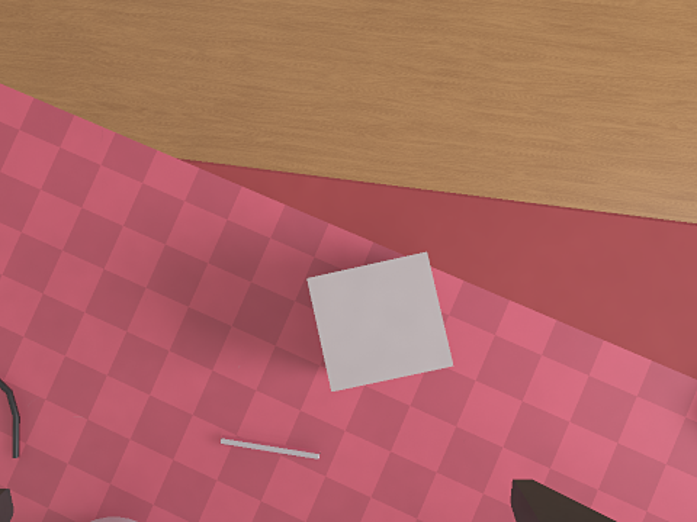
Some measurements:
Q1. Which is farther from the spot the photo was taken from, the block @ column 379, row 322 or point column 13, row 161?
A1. point column 13, row 161

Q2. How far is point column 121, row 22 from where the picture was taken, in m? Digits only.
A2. 1.280

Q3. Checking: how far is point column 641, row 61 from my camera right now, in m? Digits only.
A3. 1.245

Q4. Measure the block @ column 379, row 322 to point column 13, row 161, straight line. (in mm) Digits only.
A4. 275

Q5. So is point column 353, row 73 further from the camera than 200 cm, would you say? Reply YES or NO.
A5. NO

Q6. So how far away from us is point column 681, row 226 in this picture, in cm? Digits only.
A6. 40.8

